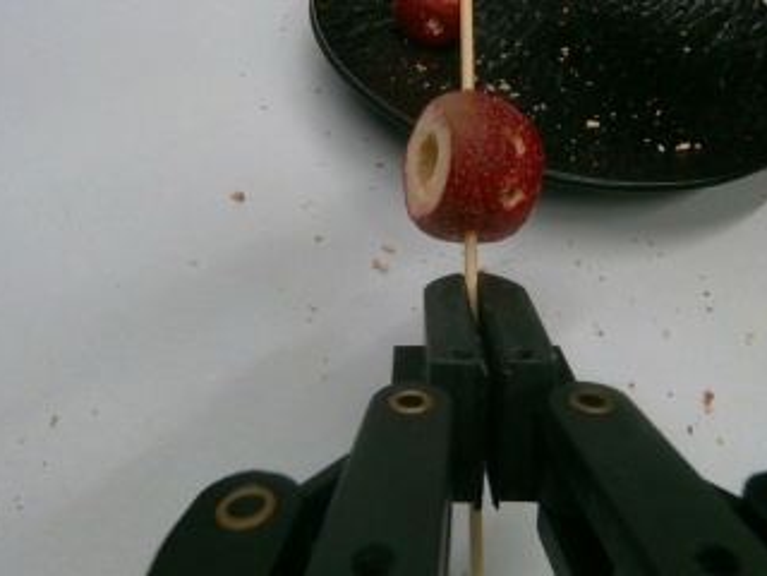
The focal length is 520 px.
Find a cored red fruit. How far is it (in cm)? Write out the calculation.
Location: (475, 150)
Opposite edges: (473, 92), (473, 231)
Apparent size = 231 - 92 = 139 px
Actual size ≈ 2.2 cm
Depth = focal length * actual size / apparent size = 520 * 2.2 / 139 = 8.2 cm
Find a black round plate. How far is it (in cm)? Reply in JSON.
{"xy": [665, 90], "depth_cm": 21.6}
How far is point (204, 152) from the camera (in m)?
0.184
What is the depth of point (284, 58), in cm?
22.1
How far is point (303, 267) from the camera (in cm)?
15.9
